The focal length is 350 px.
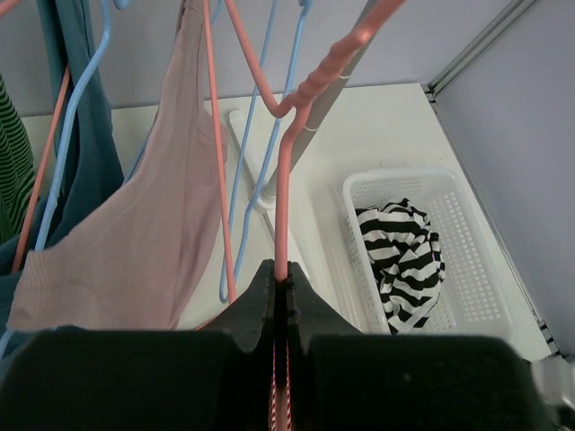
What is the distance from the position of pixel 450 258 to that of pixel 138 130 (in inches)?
25.31

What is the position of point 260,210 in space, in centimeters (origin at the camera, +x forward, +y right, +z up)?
(63.7, -5.2, 1.5)

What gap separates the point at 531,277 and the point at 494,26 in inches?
23.05

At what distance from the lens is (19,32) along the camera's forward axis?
44.0 centimetres

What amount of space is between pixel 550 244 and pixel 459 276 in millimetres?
274

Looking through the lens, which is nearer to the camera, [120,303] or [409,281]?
[120,303]

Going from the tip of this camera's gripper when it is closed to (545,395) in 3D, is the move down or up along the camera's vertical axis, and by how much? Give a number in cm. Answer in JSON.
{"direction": "down", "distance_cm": 11.8}

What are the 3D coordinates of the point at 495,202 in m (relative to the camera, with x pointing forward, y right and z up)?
(0.873, 0.519, 0.041)

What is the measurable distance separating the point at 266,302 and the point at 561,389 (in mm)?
294

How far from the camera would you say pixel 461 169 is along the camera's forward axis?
0.857m

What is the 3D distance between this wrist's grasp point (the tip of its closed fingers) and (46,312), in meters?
0.133

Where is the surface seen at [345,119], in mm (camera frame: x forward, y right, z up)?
(786, 127, 222)

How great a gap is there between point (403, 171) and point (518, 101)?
364 mm

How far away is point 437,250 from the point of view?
692 mm

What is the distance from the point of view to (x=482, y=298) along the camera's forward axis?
65.0cm

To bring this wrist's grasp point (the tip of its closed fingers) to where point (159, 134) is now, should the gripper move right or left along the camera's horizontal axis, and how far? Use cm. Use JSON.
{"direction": "left", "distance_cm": 9.6}

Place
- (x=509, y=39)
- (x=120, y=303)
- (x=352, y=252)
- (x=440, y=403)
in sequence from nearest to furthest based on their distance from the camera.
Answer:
(x=440, y=403), (x=120, y=303), (x=352, y=252), (x=509, y=39)

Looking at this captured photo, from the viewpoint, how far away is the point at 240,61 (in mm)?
623

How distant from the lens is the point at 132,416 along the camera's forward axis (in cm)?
2.9

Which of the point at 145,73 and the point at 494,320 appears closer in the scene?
the point at 145,73

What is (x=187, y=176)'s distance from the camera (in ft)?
1.461

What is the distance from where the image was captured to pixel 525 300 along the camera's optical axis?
784 millimetres

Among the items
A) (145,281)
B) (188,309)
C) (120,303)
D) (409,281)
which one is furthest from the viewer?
(409,281)

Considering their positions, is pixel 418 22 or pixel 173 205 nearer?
pixel 173 205

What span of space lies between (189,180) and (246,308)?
1.314 feet

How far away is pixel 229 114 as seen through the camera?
671 mm

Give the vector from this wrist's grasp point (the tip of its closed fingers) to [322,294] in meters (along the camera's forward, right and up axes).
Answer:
(0.480, 0.063, -0.118)
